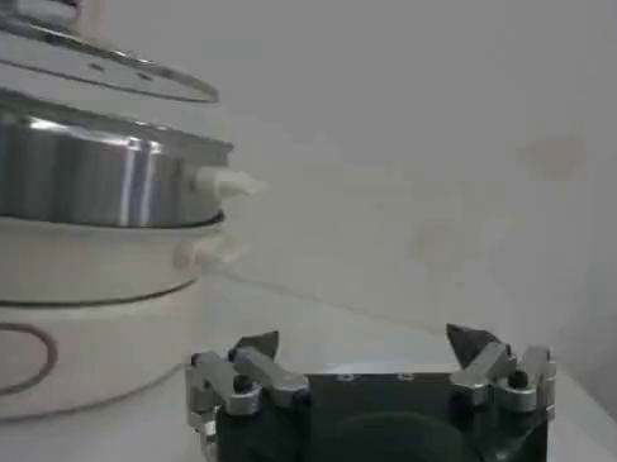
- Does the steamer at 53,190 lie farther from the camera than the point at 261,68? Answer yes or no.
- No.
- How far is the point at 262,48 from where the picture was taken?
- Approximately 662mm.
- I'd like the distance from the camera to the point at 61,198.
- Approximately 277mm.
- depth from camera for the point at 569,339
- Approximately 637mm.
- What depth would a depth sensor at the camera report for the point at 503,329?
- Approximately 652mm.
